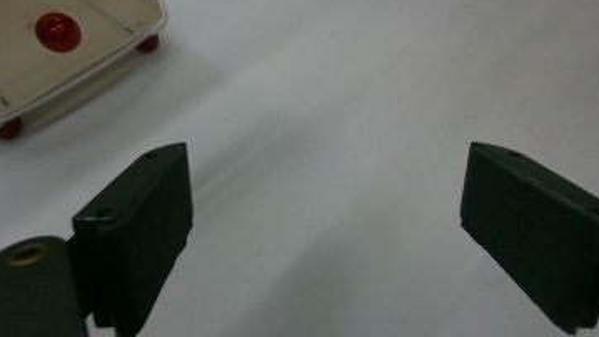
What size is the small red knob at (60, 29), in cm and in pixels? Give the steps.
Real span ~ 1.7 cm
Endpoints: (44, 46), (71, 19)
Span in pixels = sqrt((71 - 44)**2 + (46 - 19)**2) = 38 px
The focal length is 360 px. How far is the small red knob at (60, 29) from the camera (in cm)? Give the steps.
Depth = focal length * real span / span in pixels = 360 * 1.7 / 38 = 16.1 cm
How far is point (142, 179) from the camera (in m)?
0.080
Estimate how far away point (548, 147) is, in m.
0.172
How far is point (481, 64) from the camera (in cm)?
21.2
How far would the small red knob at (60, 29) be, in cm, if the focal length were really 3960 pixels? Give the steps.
Depth = focal length * real span / span in pixels = 3960 * 1.7 / 38 = 177.2 cm
